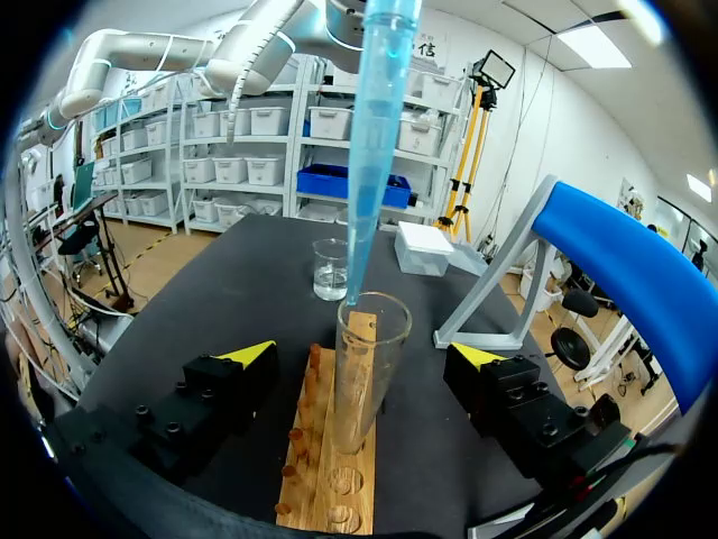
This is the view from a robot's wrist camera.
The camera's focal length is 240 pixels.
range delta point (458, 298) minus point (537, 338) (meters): -1.00
